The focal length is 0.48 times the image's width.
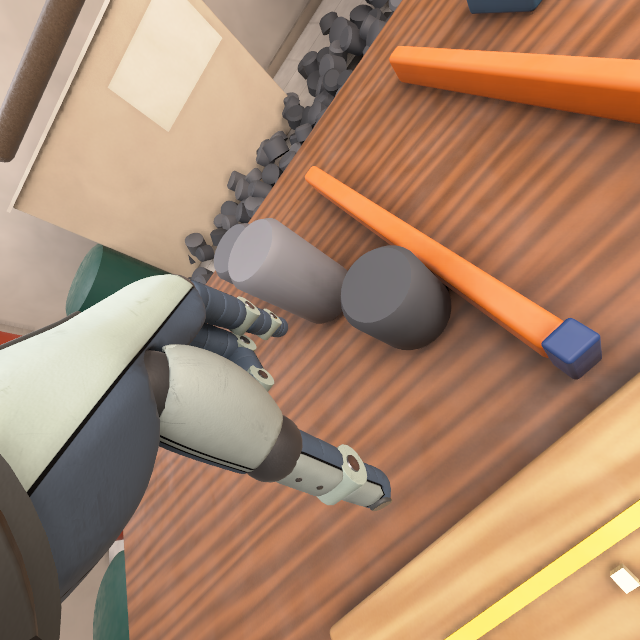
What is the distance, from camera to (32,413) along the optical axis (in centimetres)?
5.1

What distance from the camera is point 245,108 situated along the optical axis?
1988 millimetres

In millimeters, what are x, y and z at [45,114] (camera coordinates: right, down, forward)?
(-1860, -1392, 2197)

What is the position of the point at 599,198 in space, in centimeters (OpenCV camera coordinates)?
(22.1, -9.6, 25.6)

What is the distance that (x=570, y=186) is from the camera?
0.273 meters

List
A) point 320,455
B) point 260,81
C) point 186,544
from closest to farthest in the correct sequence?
point 320,455
point 186,544
point 260,81

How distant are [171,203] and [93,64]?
2.410 ft

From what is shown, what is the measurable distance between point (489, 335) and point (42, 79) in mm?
2166

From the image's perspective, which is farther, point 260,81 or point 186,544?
point 260,81

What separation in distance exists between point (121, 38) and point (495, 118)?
6.702ft

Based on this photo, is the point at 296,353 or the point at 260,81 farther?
the point at 260,81

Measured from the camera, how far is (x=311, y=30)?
2457mm

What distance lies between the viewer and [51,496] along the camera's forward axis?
47mm

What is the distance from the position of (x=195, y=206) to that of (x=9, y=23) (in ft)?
4.637

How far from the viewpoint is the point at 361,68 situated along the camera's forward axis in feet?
1.719

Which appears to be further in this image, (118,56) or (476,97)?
(118,56)

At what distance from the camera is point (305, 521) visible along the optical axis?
0.339 metres

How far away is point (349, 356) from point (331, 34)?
2342mm

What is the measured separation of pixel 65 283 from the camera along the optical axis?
2.880 metres

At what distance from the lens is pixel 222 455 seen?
8.0 cm

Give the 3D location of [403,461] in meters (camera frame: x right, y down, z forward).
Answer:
(0.075, 0.128, 0.293)

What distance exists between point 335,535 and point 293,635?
0.334ft

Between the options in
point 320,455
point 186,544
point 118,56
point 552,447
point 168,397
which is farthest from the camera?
point 118,56
